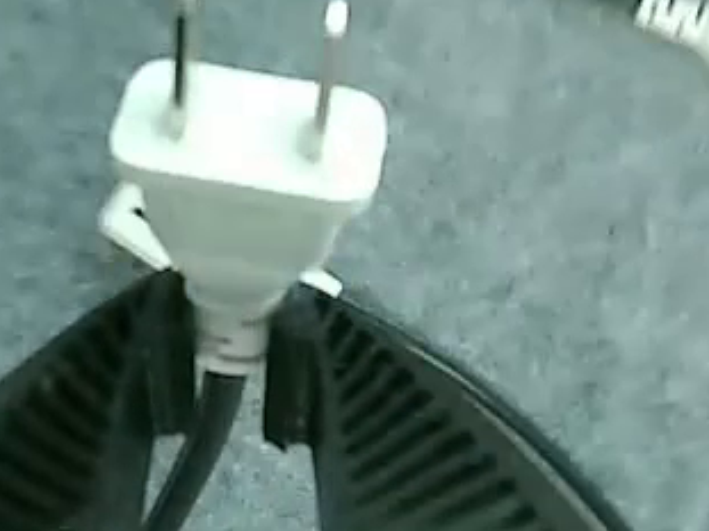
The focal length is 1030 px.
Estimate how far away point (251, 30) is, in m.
0.27
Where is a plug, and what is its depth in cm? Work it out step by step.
Pixel: (249, 162)
Opposite edges: (121, 108), (345, 220)
Size in the image = √((345 - 121)² + (220 - 108)²) = 250 px
Physical size ≈ 2.2 cm
Distance from the camera = focal length · physical size / size in the image = 1030 · 2.2 / 250 = 9.1 cm
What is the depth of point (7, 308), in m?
0.26
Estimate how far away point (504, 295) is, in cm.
25.6
